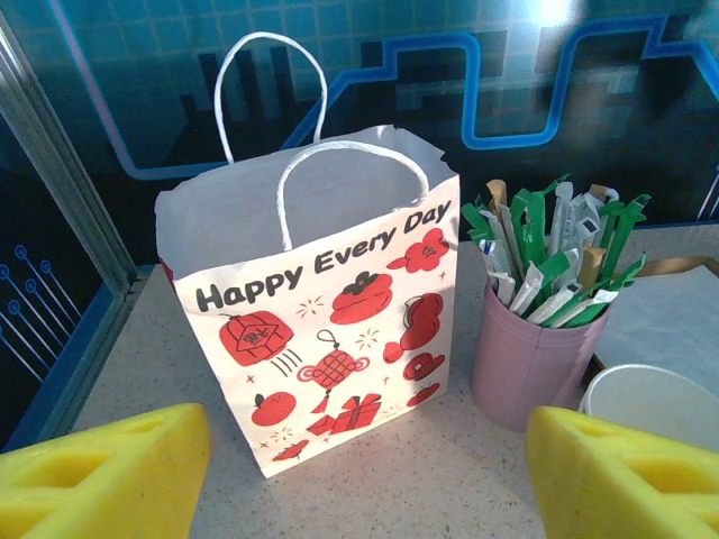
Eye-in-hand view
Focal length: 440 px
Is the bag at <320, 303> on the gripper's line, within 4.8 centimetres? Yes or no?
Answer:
no
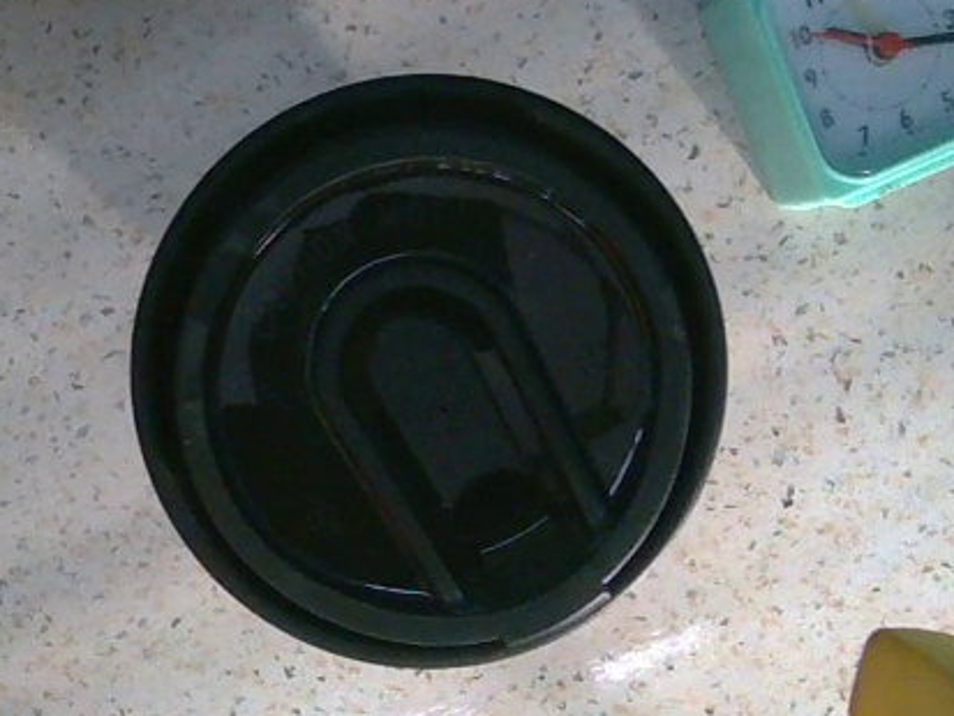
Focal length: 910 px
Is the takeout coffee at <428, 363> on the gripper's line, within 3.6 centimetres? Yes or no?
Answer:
yes
